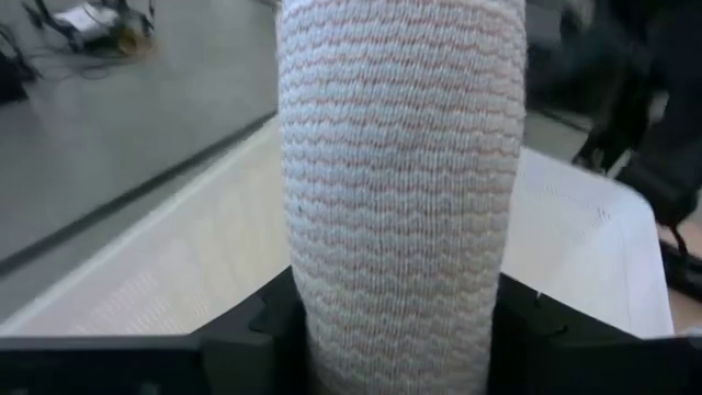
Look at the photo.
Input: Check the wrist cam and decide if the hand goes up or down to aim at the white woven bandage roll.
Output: up
